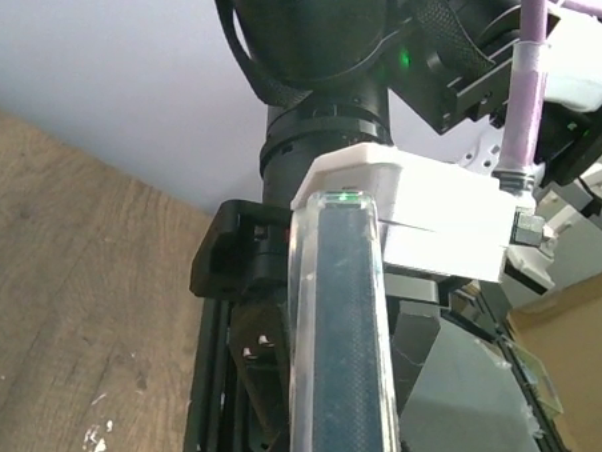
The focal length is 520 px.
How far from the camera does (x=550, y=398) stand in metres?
1.26

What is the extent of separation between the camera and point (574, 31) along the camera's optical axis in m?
0.32

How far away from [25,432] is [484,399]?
0.64m

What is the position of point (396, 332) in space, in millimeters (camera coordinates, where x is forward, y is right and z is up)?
(182, 34, -38)

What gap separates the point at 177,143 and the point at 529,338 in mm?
3393

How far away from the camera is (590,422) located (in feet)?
9.44

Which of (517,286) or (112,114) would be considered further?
(517,286)

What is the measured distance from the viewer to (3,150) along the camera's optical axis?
0.58 meters

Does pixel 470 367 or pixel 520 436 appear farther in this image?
pixel 470 367

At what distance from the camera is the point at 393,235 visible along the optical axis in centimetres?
12.3

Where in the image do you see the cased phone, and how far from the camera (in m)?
[342, 384], 0.058 m

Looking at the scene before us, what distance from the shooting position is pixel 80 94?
0.69m

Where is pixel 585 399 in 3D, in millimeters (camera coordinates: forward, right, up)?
(2975, 1727, -1047)

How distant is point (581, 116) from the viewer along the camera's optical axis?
0.42 meters

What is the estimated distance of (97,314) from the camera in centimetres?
48.1

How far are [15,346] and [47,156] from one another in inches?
11.04

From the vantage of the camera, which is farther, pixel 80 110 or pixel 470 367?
pixel 470 367

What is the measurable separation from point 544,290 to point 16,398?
1.37m
